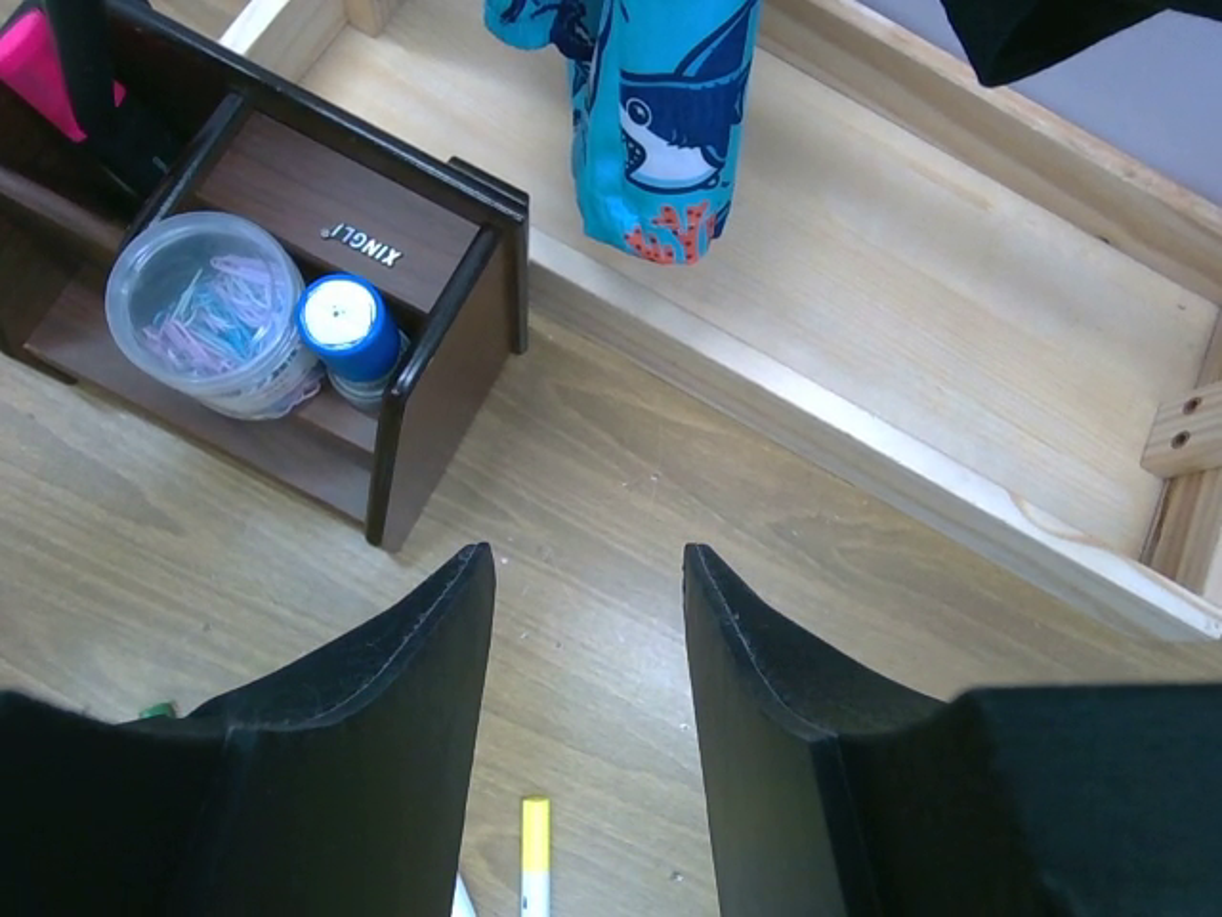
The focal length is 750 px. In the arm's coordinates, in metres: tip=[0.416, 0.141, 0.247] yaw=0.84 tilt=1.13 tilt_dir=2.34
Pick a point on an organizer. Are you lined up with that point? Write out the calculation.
Organizer: pixel (354, 201)
Going straight down, the gripper lands at: (538, 622)
Offset right in the picture ≈ -0.073 m
Offset up in the picture ≈ 0.140 m
Picture right, in the arm's axes = (cos(yaw), sin(yaw)) = (cos(0.84), sin(0.84)) = (0.667, 0.745)
Picture up, in the arm's axes = (-sin(yaw), cos(yaw)) = (-0.745, 0.667)
Move = offset right × picture right + offset up × picture up = -0.073 × (0.667, 0.745) + 0.140 × (-0.745, 0.667) = (-0.153, 0.039) m
Goal = tip + move = (0.416, 0.141) + (-0.153, 0.039) = (0.263, 0.180) m
Distance to move = √((-0.153)² + 0.039²) = 0.158 m
Lined up (within 0.02 m)? 0.158 ≥ 0.02, so no
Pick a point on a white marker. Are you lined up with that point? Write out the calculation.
White marker: pixel (537, 810)
Going straight down, the gripper lands at: (538, 622)
Offset right in the picture ≈ 0.000 m
Offset up in the picture ≈ -0.086 m
Picture right, in the arm's axes = (cos(yaw), sin(yaw)) = (cos(0.84), sin(0.84)) = (0.667, 0.745)
Picture up, in the arm's axes = (-sin(yaw), cos(yaw)) = (-0.745, 0.667)
Move = offset right × picture right + offset up × picture up = 0.000 × (0.667, 0.745) + (-0.086) × (-0.745, 0.667) = (0.064, -0.057) m
Goal = tip + move = (0.416, 0.141) + (0.064, -0.057) = (0.480, 0.084) m
Distance to move = √(0.064² + (-0.057)²) = 0.086 m
Lined up (within 0.02 m)? 0.086 ≥ 0.02, so no
